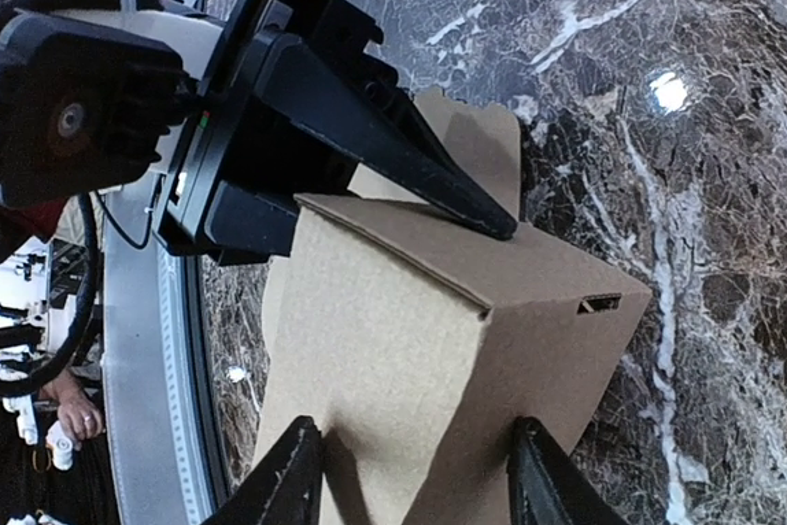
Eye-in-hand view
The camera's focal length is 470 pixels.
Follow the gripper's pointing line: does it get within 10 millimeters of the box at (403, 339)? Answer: nope
